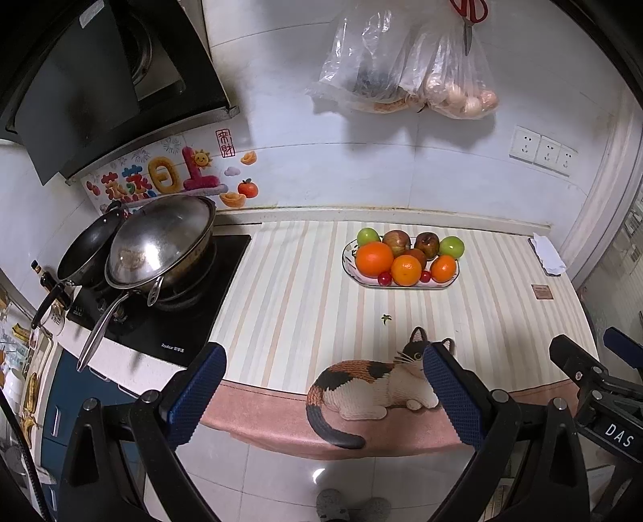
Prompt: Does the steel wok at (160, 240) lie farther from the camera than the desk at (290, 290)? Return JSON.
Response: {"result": false}

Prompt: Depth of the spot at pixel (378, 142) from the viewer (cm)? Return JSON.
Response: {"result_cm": 50.3}

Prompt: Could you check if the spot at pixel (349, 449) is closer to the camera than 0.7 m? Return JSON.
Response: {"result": true}

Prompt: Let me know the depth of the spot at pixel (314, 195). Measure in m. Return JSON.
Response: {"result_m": 0.643}

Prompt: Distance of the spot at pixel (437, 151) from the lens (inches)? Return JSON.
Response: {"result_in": 19.4}

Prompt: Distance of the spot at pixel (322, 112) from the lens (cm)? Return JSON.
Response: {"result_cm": 46.2}

